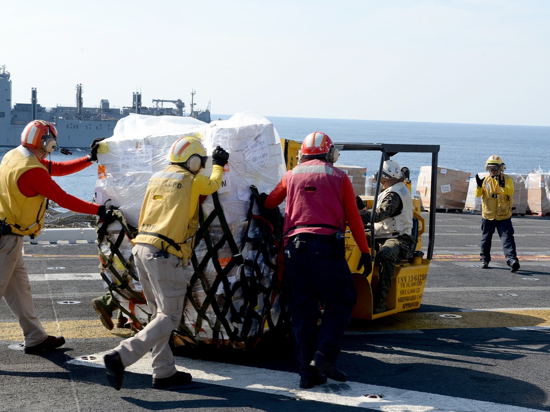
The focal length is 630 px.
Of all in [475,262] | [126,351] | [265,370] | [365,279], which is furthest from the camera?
[475,262]

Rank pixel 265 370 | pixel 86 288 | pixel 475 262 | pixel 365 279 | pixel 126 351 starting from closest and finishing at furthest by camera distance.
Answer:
pixel 126 351, pixel 265 370, pixel 365 279, pixel 86 288, pixel 475 262

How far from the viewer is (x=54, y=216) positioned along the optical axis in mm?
20121

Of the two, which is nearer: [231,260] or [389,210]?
[231,260]

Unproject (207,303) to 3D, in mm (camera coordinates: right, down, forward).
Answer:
(-584, 842, 5397)

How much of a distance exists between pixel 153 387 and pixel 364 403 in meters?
1.67

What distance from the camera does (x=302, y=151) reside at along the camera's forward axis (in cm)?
549

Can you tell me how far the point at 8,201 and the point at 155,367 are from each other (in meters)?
2.03

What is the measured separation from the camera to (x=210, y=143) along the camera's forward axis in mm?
5612

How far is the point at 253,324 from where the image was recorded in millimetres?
5542

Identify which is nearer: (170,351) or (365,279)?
(170,351)

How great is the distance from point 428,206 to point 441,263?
1206 centimetres

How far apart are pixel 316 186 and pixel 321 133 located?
56 centimetres

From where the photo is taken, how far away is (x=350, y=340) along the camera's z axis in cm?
659

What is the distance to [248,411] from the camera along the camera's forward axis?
15.1 feet

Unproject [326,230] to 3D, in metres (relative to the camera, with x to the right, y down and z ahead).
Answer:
(0.42, 0.20, 5.20)

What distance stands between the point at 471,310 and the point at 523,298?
54.1 inches

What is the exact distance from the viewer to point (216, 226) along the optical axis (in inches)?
213

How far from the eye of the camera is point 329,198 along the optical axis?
5232mm

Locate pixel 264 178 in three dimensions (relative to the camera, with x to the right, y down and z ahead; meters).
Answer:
(-0.09, -0.26, 5.77)

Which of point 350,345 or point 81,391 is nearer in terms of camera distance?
point 81,391

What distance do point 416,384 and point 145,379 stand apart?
7.47 ft

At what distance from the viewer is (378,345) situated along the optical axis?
641 centimetres
